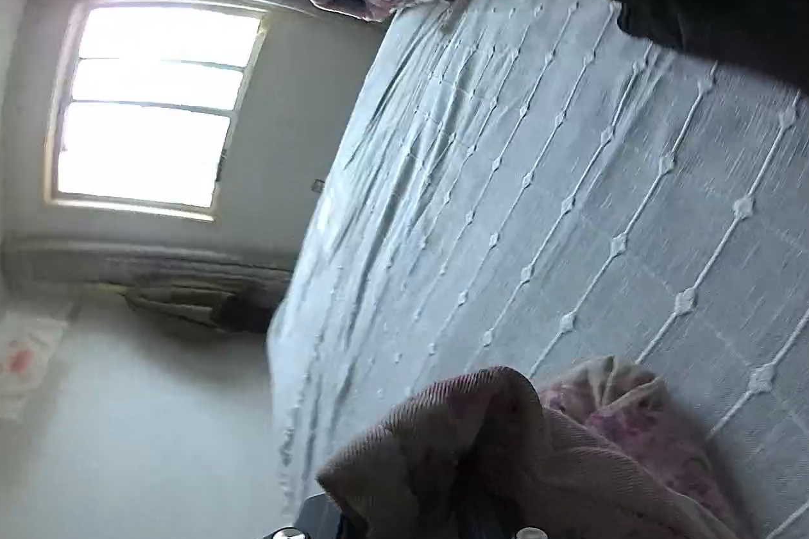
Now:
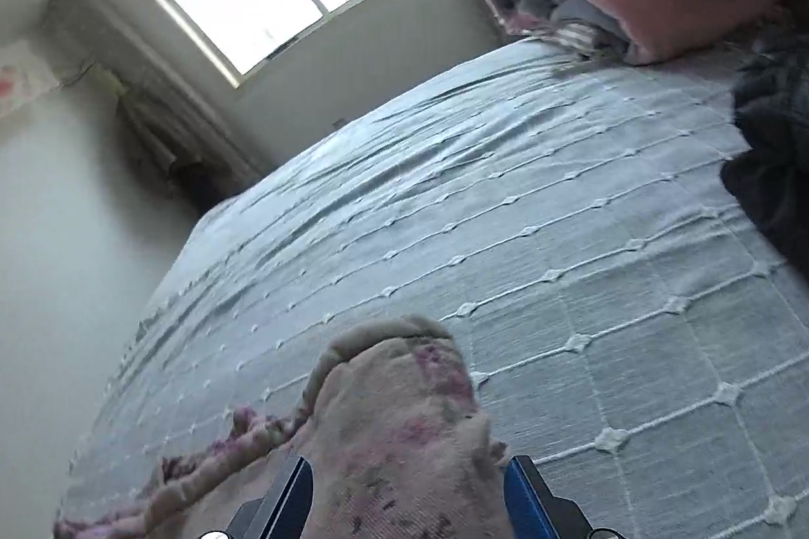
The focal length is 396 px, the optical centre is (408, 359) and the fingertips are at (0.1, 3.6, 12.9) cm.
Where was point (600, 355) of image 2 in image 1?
[639, 243]
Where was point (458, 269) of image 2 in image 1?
[500, 246]
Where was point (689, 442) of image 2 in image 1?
[740, 265]
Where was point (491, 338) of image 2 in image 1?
[557, 284]
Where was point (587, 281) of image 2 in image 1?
[594, 191]
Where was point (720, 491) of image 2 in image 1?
[783, 288]
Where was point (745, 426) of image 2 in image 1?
[771, 225]
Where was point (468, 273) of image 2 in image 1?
[509, 244]
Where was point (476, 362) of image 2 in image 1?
[559, 308]
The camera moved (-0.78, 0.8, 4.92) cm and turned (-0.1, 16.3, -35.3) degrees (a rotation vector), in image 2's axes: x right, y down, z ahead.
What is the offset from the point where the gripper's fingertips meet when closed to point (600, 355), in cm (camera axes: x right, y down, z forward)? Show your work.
Same point in image 1: (639, 243)
Lens distortion: too large to triangulate
Depth by eye ≈ 22.1 cm
Right of the camera ≈ 11.7 cm
Down from the camera ≈ -0.2 cm
From the fingertips = (right, down, depth) - fingertips = (11.7, -0.2, 22.1) - (0.1, 3.6, 12.9) = (11.6, -3.8, 9.2) cm
Between the fingers? no
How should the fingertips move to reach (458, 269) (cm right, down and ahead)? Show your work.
Same point in image 1: (500, 246)
Lens distortion: too large to triangulate
Depth by eye ≈ 34.5 cm
Right of the camera ≈ 4.4 cm
Down from the camera ≈ -8.0 cm
From the fingertips = (right, down, depth) - fingertips = (4.4, -8.0, 34.5) - (0.1, 3.6, 12.9) = (4.3, -11.6, 21.6) cm
Between the fingers? no
